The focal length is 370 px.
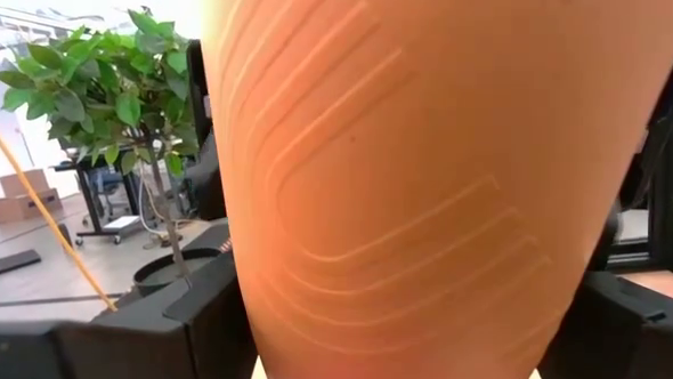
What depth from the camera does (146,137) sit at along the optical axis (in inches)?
18.13

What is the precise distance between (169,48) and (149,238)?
3967 millimetres

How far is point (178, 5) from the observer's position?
3935 mm

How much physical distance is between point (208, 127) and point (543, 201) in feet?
0.458

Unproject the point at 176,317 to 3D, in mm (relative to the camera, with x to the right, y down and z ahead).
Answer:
(-26, 21, 61)

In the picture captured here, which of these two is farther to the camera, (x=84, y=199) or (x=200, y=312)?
(x=84, y=199)

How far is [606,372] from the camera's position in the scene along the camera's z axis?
64 millimetres

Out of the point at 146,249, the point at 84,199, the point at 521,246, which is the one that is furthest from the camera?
the point at 84,199

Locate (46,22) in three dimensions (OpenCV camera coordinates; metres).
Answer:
(-2.851, -1.643, 3.694)

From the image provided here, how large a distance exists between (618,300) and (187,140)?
496 mm

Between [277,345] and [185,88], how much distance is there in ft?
1.408

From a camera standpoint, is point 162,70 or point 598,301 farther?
point 162,70

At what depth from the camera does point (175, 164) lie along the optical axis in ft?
1.632

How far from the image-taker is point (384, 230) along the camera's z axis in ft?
0.187

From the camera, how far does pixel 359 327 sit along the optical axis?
6.5cm

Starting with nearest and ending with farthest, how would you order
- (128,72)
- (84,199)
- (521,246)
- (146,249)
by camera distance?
(521,246) → (128,72) → (146,249) → (84,199)

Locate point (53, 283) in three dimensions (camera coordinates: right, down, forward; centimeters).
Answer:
(-236.0, 78.4, 313.4)

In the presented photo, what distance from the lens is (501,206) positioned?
0.054 metres

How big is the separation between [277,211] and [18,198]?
21.573 feet

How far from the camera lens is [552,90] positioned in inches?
1.87

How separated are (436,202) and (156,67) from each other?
1.490ft

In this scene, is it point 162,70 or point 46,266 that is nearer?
point 162,70

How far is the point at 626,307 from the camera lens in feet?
0.198
